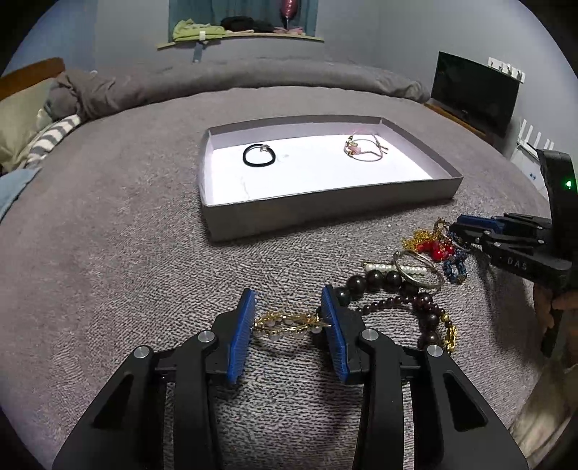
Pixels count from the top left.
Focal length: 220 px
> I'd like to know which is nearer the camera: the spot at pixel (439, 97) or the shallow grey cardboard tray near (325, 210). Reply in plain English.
the shallow grey cardboard tray near (325, 210)
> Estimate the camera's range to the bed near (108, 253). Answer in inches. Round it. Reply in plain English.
Approximately 6 in.
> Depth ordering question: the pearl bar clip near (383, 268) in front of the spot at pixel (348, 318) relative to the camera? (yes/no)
No.
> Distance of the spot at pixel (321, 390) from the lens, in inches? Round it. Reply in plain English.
About 4 in from the camera.
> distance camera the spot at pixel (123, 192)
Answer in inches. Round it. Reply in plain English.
That's 8 in.
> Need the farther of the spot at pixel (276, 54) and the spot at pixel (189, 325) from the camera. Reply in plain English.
the spot at pixel (276, 54)
